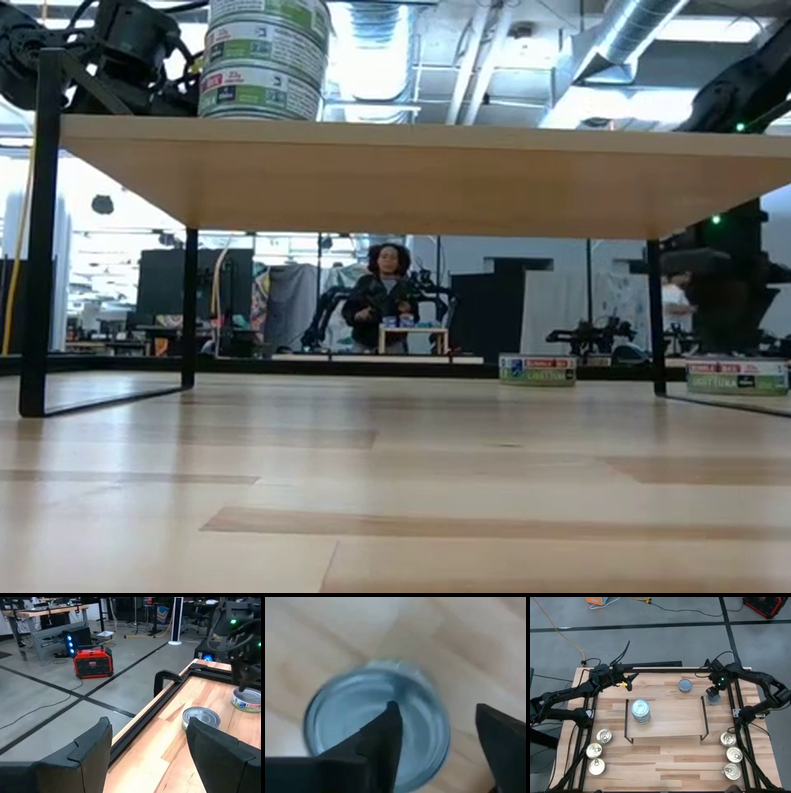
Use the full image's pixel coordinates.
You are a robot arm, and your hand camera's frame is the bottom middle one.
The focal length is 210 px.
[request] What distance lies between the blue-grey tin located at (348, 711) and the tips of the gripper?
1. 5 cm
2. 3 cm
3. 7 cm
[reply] 1
